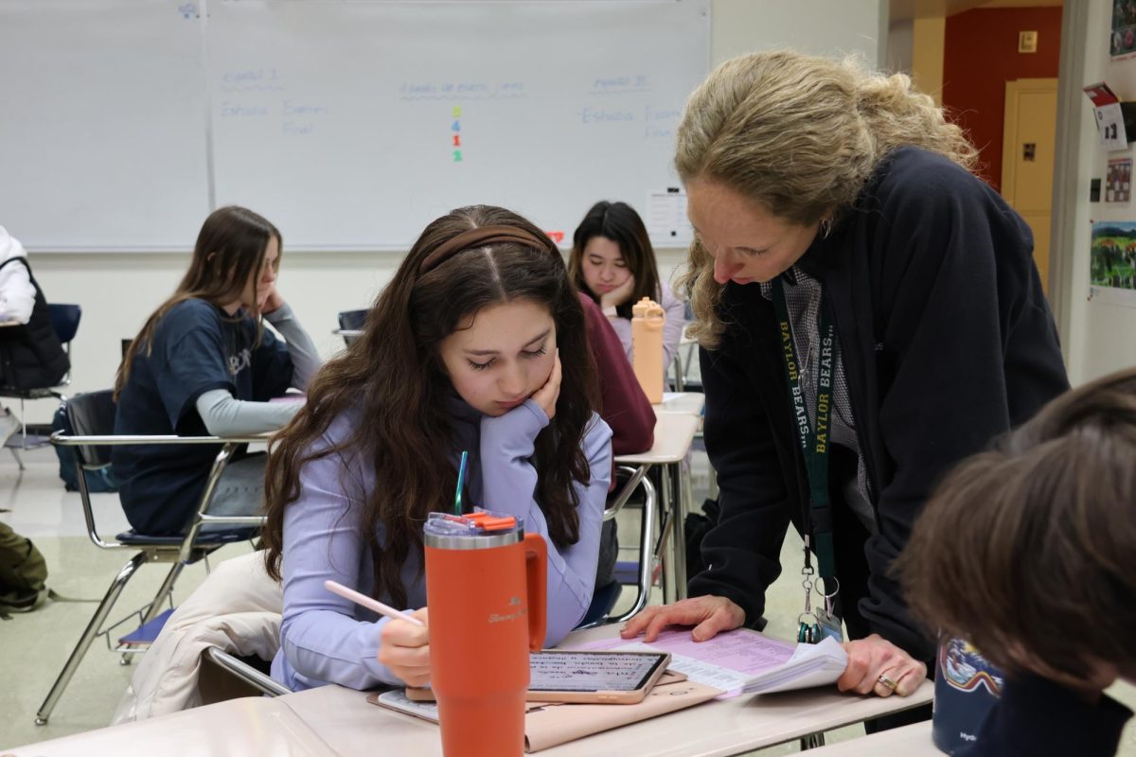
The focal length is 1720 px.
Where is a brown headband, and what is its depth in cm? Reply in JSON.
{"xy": [479, 242], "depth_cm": 198.9}
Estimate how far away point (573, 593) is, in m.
1.94
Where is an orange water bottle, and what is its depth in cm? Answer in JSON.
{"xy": [647, 346], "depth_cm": 372.8}
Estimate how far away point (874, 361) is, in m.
1.84
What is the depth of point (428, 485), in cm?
194.2
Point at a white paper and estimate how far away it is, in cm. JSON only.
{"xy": [803, 669], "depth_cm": 165.3}
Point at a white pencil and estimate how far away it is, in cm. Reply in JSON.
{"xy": [369, 603], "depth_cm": 151.9}
